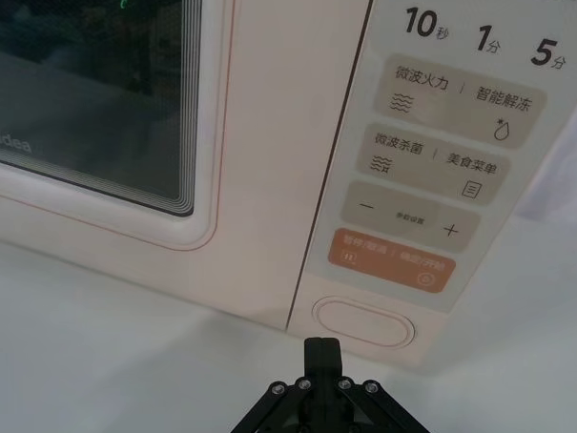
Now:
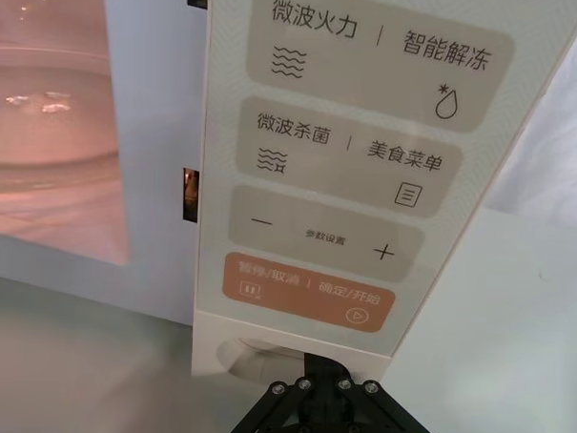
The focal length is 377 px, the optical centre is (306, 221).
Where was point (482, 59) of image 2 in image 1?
[526, 104]
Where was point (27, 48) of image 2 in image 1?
hidden
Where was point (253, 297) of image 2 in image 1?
[350, 263]
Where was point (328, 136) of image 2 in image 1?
[421, 149]
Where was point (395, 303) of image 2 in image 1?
[455, 270]
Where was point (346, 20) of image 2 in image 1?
[441, 79]
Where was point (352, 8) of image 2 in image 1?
[446, 72]
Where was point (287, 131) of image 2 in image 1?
[394, 145]
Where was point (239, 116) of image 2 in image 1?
[363, 135]
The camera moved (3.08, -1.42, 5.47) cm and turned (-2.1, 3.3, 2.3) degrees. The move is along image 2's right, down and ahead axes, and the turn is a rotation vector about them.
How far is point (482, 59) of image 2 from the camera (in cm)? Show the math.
Match in image 1: (526, 104)
Lens distortion: small
Corrected for the turn = (526, 104) rotated by (2.1, -3.3, -2.3) degrees = (495, 84)
Shift in y = 84 - 59 = 25 px
Pixels from centre = 84 - 221 = -137 px
Depth = (focal length * move down - pixels from centre * move ahead) / shift = (377 * (-1.42) - (-137) * 5.47) / 25 = (-535.34 - (-749.39)) / 25 = 214.05 / 25 = 8.6 cm
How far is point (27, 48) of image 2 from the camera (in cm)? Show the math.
Match in image 1: hidden, so can't triangulate
Depth by eye ~ 35.2 cm
